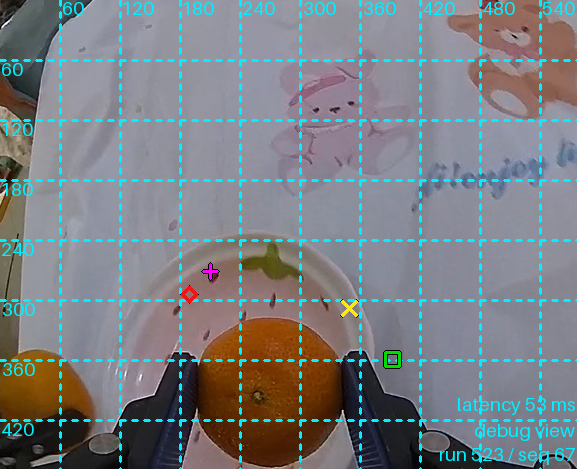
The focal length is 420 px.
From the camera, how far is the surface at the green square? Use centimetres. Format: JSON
{"estimate_cm": 20.9}

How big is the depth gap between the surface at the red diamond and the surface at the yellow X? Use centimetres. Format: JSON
{"estimate_cm": 7.3}

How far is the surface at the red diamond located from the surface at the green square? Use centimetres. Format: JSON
{"estimate_cm": 15.6}

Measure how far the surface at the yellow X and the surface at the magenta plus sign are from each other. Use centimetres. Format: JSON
{"estimate_cm": 11.3}

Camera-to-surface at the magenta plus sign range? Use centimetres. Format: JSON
{"estimate_cm": 29.5}

